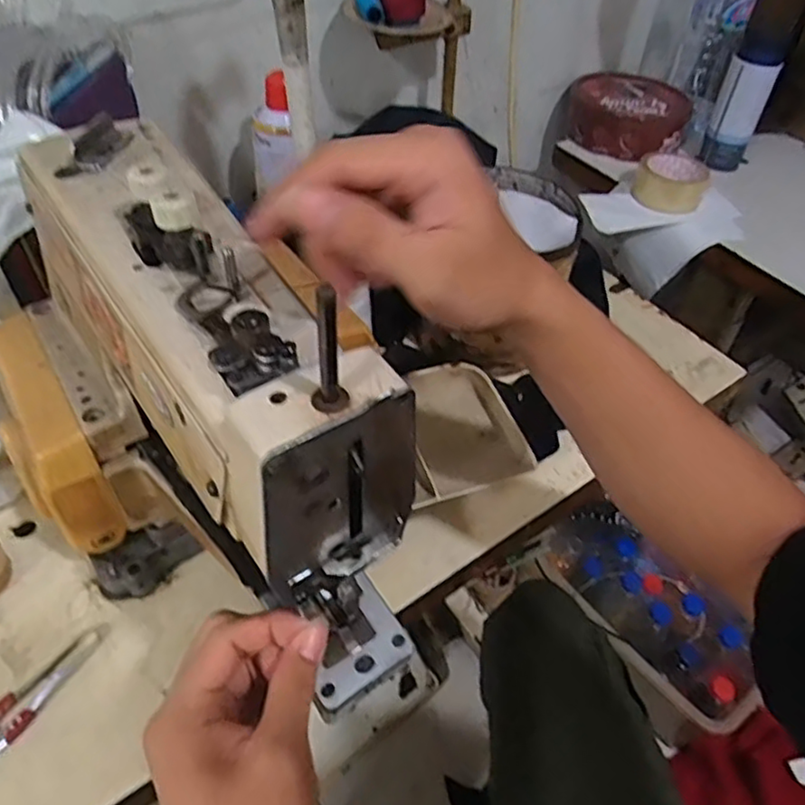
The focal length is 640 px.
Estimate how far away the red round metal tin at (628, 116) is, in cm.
99.5
